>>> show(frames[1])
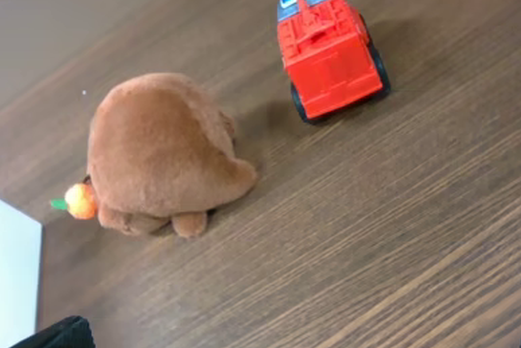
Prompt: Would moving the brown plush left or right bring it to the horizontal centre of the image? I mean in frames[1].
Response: right

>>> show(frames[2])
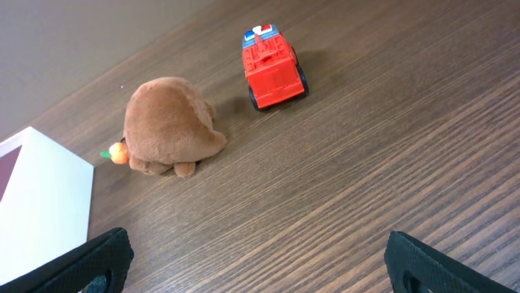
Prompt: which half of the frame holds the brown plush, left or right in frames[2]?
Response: left

